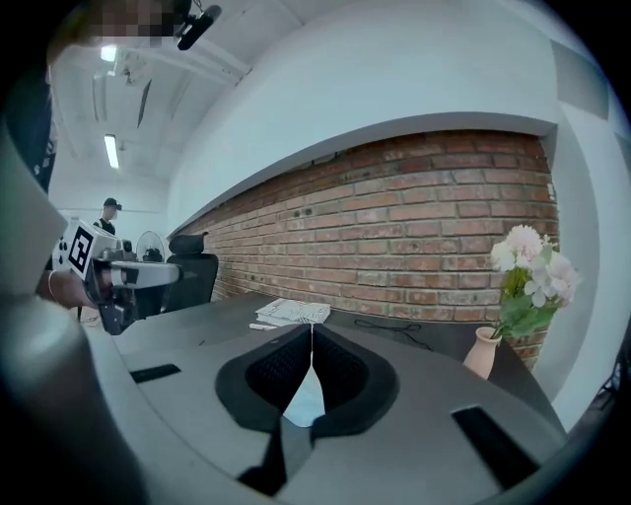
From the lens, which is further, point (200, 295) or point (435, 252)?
point (200, 295)

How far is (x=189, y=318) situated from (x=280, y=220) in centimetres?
64.8

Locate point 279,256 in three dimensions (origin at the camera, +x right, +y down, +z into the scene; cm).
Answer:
(-19.1, 3.8, 79.1)

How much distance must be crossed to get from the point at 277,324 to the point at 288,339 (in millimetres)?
475

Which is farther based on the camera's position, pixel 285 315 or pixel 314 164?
pixel 314 164

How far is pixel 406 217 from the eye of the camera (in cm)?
46.3

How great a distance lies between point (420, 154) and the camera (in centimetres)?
41.6

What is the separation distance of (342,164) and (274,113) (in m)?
0.489

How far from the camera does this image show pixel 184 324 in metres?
0.450

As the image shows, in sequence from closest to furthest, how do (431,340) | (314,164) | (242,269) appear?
(431,340) → (314,164) → (242,269)

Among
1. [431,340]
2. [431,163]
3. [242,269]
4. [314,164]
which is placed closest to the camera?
[431,340]

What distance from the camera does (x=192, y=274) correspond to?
840 mm

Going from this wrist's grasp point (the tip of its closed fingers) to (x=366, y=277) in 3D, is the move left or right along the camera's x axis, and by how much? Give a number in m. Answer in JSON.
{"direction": "right", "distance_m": 0.204}

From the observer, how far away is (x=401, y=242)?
0.476 meters

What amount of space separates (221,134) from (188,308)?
1.390 m

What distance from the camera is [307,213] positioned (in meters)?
0.687

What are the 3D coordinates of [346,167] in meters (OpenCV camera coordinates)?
(0.134, -0.349, 0.572)

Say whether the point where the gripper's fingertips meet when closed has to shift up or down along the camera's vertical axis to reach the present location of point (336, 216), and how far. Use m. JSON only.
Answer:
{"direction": "up", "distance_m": 0.193}

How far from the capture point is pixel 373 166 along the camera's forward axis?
1.686 feet

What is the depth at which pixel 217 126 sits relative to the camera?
1.083 metres

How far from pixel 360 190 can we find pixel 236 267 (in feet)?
3.269

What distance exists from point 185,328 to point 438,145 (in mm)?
1157

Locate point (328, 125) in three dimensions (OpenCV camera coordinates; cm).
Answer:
(5.2, -46.3, 45.9)

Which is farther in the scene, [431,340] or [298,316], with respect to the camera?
[298,316]

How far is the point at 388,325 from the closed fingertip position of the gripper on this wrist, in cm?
47.2

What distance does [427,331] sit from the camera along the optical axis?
0.365 meters

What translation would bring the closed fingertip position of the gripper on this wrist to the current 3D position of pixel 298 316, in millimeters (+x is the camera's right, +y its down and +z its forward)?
(-51, 182, 392)
